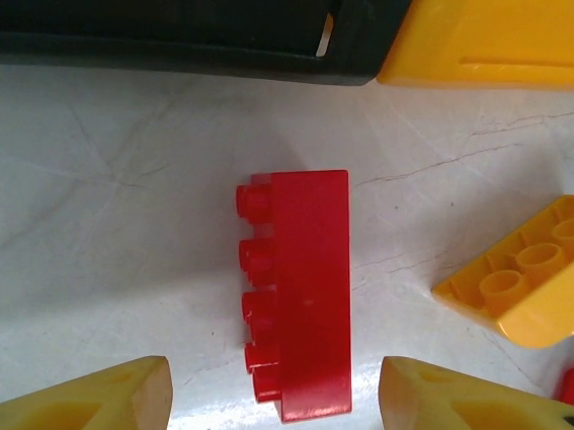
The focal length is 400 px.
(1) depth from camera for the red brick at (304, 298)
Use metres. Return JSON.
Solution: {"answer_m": 0.098}
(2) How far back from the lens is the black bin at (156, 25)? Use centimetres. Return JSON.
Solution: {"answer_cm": 8.0}
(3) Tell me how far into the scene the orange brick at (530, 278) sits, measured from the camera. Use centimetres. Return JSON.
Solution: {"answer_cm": 12.3}
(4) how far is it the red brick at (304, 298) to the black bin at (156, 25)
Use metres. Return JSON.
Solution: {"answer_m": 0.069}
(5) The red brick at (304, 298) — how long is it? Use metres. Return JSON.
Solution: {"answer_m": 0.064}
